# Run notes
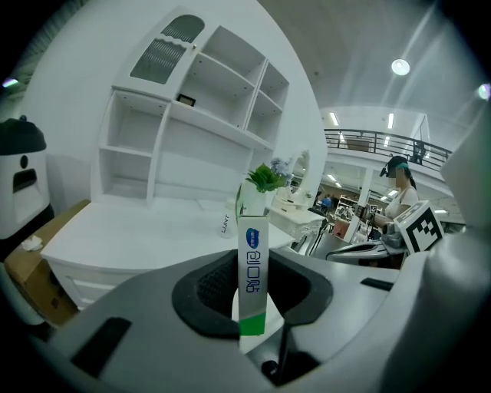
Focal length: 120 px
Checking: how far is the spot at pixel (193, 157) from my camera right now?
0.74 meters
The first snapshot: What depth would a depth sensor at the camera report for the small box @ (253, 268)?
0.09 meters
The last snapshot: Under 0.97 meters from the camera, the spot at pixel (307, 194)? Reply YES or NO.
NO
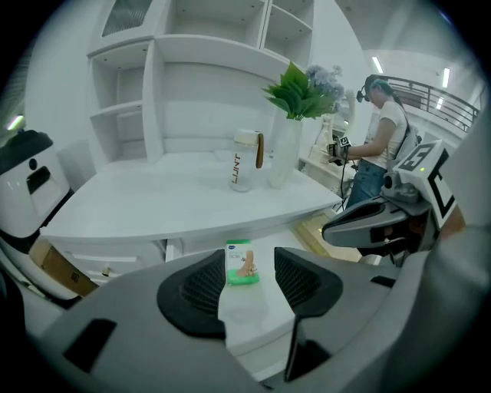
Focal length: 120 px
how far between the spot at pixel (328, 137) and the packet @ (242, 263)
1.32 meters
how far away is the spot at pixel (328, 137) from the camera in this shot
0.96 meters
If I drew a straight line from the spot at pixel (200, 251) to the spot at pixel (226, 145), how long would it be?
0.63 meters
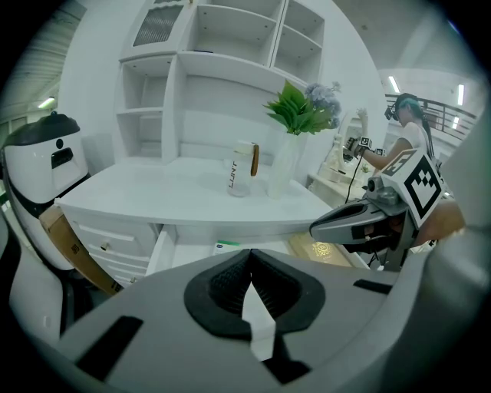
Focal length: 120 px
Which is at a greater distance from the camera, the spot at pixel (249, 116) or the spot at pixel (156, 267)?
the spot at pixel (249, 116)
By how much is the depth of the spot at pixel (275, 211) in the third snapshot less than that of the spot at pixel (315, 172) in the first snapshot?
1.66 meters
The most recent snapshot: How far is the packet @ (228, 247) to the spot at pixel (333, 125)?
0.47 meters
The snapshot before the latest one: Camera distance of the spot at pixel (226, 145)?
0.71 meters
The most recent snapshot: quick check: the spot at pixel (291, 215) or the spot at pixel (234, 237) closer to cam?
the spot at pixel (291, 215)
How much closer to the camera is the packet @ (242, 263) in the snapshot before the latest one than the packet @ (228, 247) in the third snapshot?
0.05 meters
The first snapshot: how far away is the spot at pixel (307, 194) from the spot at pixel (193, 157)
1.79 meters
